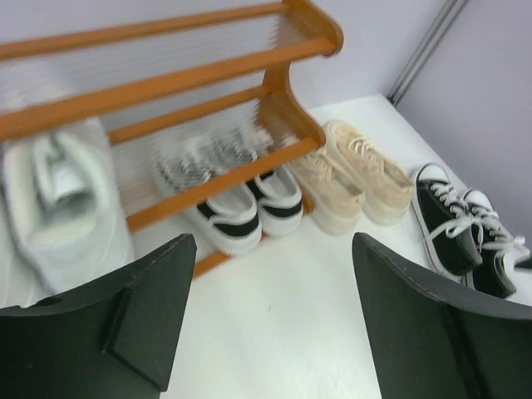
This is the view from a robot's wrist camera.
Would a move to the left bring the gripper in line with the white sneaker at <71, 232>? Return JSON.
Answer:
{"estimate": true}
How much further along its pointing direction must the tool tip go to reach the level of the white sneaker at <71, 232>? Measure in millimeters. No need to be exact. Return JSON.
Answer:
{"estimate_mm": 42}
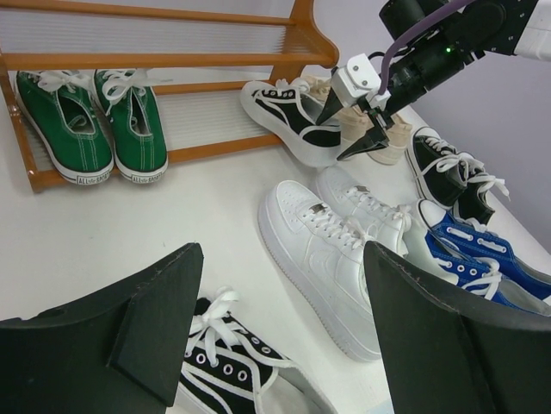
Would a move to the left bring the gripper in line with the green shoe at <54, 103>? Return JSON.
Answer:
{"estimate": true}
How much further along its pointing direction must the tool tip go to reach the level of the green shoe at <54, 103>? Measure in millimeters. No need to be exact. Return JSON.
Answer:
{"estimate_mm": 284}
